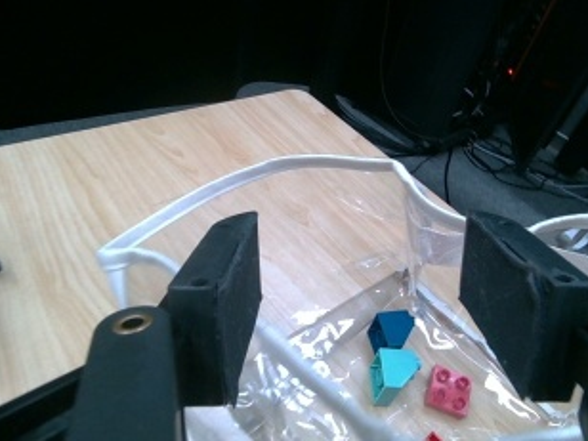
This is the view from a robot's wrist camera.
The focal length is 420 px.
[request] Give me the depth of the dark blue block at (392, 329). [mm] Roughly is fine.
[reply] 335 millimetres
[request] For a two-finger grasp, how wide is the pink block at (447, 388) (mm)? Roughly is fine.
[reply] 33 millimetres
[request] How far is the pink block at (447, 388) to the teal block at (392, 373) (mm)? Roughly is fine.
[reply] 55 millimetres
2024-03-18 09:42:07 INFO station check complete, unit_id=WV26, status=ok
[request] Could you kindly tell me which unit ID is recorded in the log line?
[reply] The unit ID recorded is WV26.
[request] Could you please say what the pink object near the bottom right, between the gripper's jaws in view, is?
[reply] A studded toy block
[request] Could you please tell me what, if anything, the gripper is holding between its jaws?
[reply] The jaws are open and do not appear to be gripping anything.
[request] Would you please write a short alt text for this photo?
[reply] Open dark gripper jaws over a clear container with a white rim, with colourful toy blocks inside, on a wooden table.
